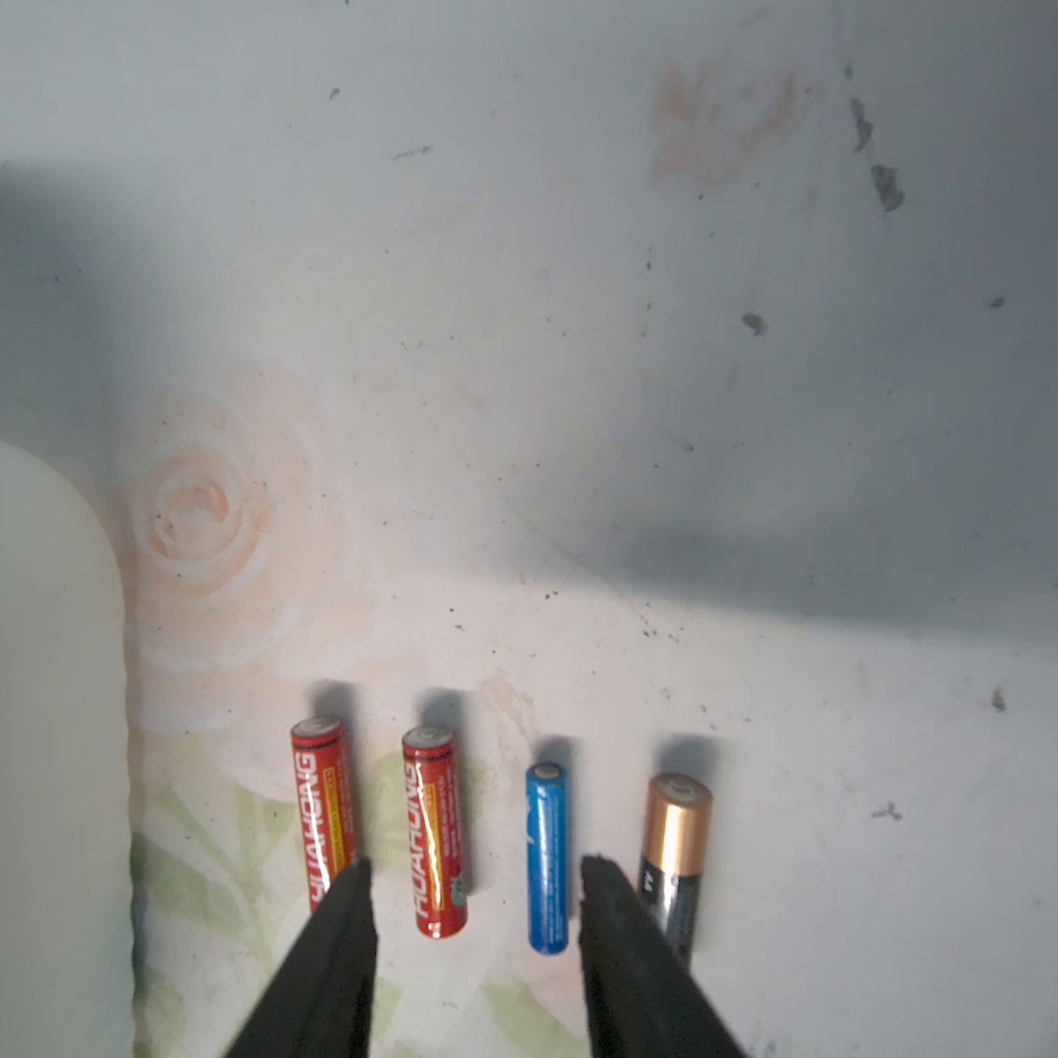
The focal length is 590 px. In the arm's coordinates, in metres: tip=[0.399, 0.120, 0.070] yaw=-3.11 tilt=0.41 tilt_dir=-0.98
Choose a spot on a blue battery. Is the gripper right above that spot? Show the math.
Blue battery: pixel (545, 780)
Going straight down, the gripper lands at: (509, 726)
Gap right in the picture ≈ 0.010 m
Gap up in the picture ≈ -0.009 m
Picture right, in the arm's axes = (cos(yaw), sin(yaw)) = (cos(-3.11), sin(-3.11)) = (-1.000, -0.032)
Picture up, in the arm's axes = (-sin(yaw), cos(yaw)) = (0.032, -1.000)
Move = gap right × picture right + gap up × picture up = 0.010 × (-1.000, -0.032) + (-0.009) × (0.032, -1.000) = (-0.010, 0.009) m
Target = tip + move = (0.399, 0.120) + (-0.010, 0.009) = (0.389, 0.129) m
Distance to move = √((-0.010)² + 0.009²) = 0.013 m
Lined up (within 0.02 m)? 0.013 < 0.02, so yes
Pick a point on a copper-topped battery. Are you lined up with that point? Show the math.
Copper-topped battery: pixel (680, 802)
Going straight down, the gripper lands at: (509, 726)
Gap right in the picture ≈ 0.040 m
Gap up in the picture ≈ -0.009 m
Picture right, in the arm's axes = (cos(yaw), sin(yaw)) = (cos(-3.11), sin(-3.11)) = (-1.000, -0.032)
Picture up, in the arm's axes = (-sin(yaw), cos(yaw)) = (0.032, -1.000)
Move = gap right × picture right + gap up × picture up = 0.040 × (-1.000, -0.032) + (-0.009) × (0.032, -1.000) = (-0.040, 0.008) m
Target = tip + move = (0.399, 0.120) + (-0.040, 0.008) = (0.359, 0.128) m
Distance to move = √((-0.040)² + 0.008²) = 0.041 m
Lined up (within 0.02 m)? 0.041 ≥ 0.02, so no
